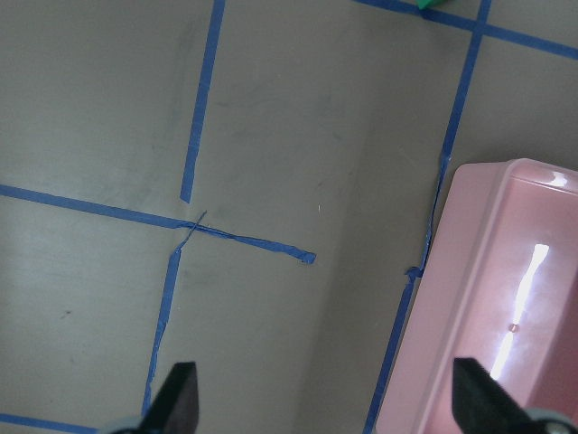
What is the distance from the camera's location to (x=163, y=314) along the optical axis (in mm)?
419

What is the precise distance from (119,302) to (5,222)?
129 millimetres

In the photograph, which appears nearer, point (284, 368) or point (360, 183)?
point (360, 183)

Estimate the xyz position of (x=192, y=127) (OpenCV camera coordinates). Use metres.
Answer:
(-0.090, -0.084, 0.387)

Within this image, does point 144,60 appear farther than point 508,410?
Yes

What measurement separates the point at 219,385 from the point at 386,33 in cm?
38.3

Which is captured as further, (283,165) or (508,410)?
(283,165)

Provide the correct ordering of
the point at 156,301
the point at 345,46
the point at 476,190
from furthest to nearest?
1. the point at 156,301
2. the point at 345,46
3. the point at 476,190

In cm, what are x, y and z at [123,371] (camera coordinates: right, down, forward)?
(-17.0, 15.6, 42.7)

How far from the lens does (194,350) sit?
427mm

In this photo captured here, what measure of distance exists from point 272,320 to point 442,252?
179 millimetres

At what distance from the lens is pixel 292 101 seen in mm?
387

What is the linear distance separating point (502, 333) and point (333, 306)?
0.18 metres

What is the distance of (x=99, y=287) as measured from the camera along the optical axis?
0.41 m

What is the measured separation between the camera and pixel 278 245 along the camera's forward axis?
0.41m

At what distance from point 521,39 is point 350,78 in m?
0.16

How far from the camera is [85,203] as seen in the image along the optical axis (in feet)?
1.29

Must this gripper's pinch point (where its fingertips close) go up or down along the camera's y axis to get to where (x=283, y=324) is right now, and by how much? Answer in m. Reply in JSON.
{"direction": "down", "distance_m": 0.050}

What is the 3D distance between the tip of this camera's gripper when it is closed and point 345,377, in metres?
0.31

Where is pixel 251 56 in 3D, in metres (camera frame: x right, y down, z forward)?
(-0.035, -0.146, 0.378)

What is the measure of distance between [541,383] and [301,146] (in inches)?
14.41

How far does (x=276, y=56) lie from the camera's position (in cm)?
37.9

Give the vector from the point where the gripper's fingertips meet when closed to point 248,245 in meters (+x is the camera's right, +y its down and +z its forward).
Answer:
(-0.053, -0.031, 0.250)

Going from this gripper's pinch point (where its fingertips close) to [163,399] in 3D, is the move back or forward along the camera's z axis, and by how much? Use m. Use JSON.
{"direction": "back", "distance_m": 0.041}

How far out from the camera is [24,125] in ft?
1.24

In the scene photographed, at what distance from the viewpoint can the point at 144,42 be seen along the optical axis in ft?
1.22

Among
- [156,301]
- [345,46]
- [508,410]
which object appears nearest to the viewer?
[508,410]
